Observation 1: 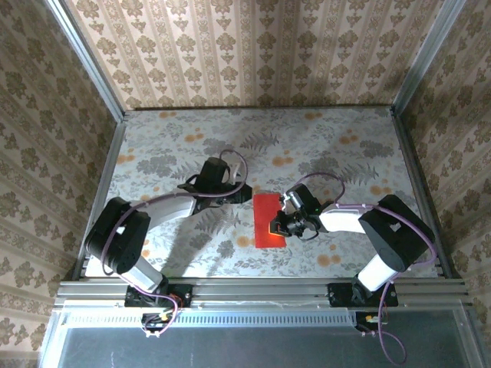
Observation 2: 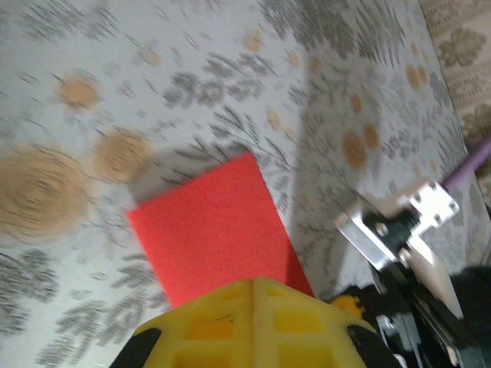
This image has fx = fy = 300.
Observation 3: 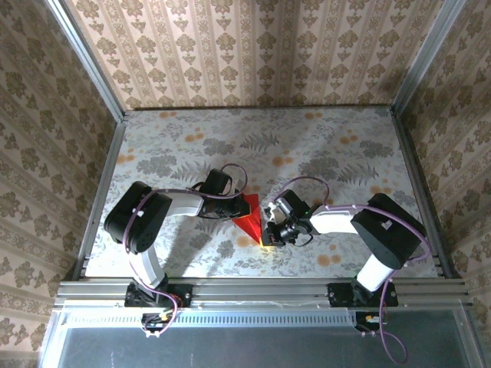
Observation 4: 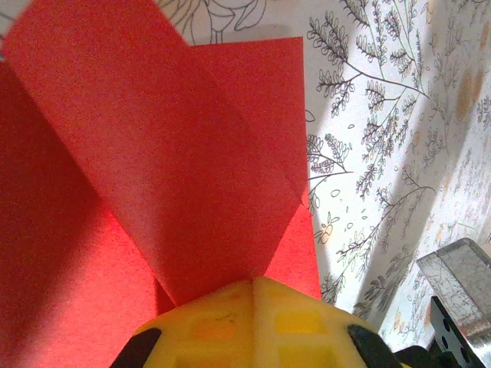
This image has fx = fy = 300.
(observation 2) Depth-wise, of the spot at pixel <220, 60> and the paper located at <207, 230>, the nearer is the paper located at <207, 230>.
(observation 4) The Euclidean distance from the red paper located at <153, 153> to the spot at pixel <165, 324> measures 3.8 centimeters.
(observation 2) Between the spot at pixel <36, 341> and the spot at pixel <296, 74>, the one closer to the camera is the spot at pixel <36, 341>.
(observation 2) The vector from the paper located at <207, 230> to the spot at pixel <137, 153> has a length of 5.9 centimeters.
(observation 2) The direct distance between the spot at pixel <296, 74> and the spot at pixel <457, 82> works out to 46.4 centimeters.
